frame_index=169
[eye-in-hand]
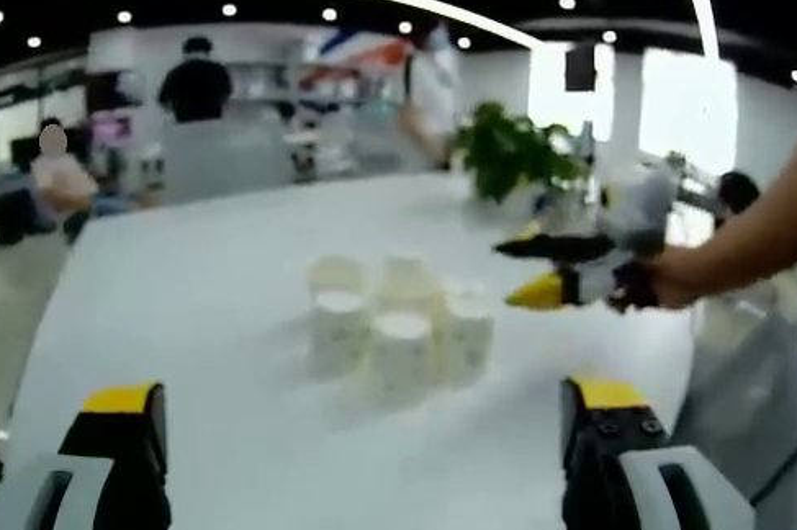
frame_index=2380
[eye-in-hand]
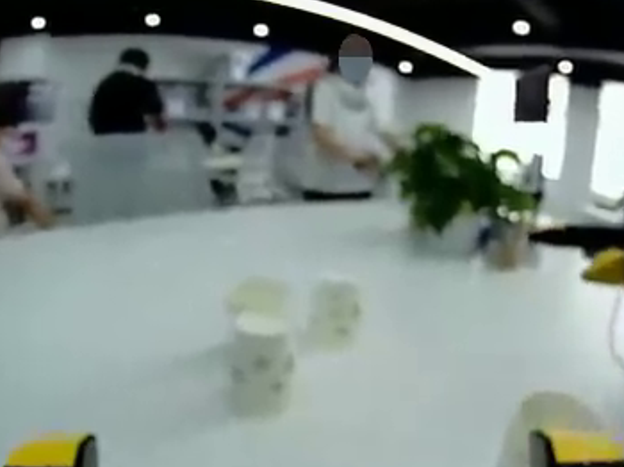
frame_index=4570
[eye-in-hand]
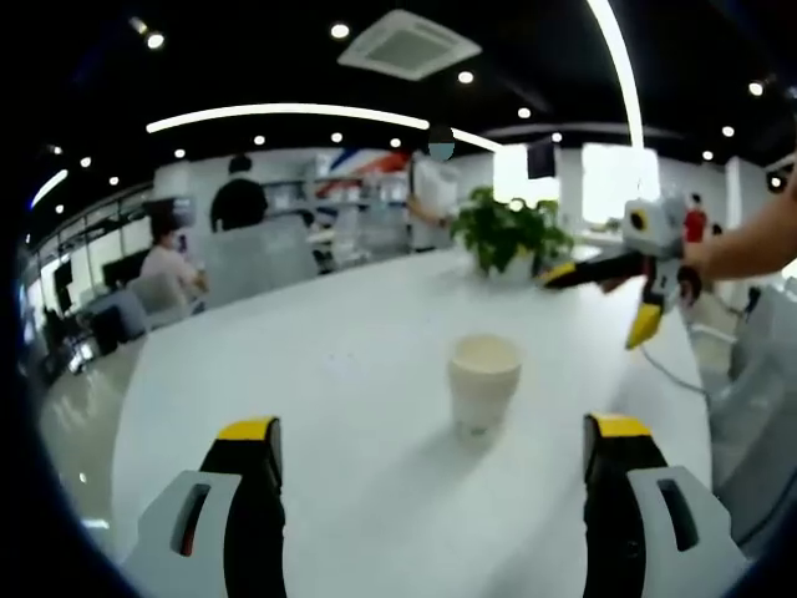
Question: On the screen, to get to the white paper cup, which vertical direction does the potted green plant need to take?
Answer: down

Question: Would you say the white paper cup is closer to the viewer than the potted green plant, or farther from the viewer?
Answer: closer

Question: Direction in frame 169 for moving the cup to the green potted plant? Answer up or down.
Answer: up

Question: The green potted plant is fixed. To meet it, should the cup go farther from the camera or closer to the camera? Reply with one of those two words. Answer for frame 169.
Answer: farther

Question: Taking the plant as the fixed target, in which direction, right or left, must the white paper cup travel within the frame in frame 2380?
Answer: right

